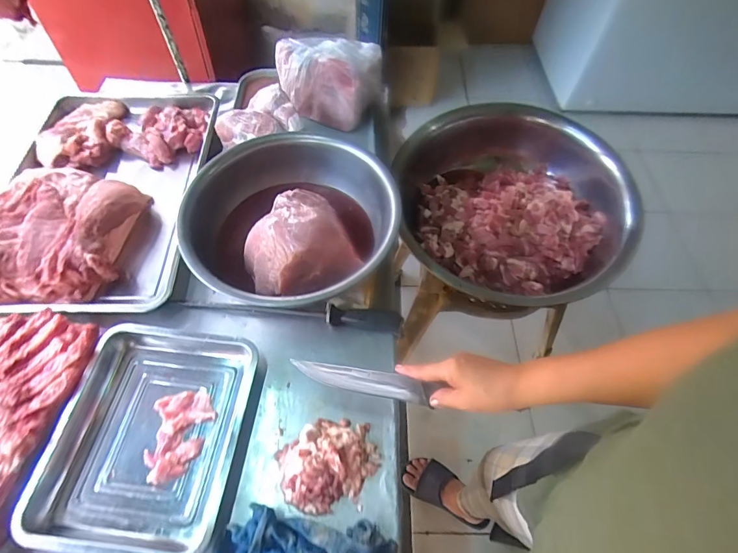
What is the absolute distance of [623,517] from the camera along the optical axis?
0.23 metres

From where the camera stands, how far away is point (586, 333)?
1.67 meters

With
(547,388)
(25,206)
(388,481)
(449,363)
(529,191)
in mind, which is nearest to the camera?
(547,388)

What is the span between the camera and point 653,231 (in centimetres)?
198.3

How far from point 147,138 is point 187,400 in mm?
618

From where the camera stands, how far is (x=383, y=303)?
2.496 feet

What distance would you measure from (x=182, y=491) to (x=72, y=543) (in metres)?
0.13

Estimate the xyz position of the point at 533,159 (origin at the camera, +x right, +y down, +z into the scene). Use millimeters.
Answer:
(492, -349, 1207)

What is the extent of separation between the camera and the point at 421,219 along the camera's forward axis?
3.561 feet

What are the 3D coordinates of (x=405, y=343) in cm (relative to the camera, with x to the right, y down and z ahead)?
(11.1, 20.6, 124.3)

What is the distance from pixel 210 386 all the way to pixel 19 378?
10.49 inches

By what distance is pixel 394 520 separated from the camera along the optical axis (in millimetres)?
564

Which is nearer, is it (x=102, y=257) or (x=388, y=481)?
(x=388, y=481)

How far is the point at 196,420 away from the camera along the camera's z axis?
0.62 m

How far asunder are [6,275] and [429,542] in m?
1.15

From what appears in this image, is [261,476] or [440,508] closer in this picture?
[261,476]

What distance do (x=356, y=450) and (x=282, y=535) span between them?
143mm

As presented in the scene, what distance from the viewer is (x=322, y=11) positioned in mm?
2042

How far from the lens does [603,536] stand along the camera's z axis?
0.804ft

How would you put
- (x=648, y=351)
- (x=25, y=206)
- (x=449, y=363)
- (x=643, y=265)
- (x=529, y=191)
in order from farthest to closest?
1. (x=643, y=265)
2. (x=529, y=191)
3. (x=25, y=206)
4. (x=449, y=363)
5. (x=648, y=351)

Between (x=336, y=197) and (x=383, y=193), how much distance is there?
11.9 centimetres

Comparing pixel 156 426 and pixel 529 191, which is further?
pixel 529 191

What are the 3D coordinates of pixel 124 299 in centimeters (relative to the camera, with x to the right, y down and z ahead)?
(-44.6, 4.2, 73.5)
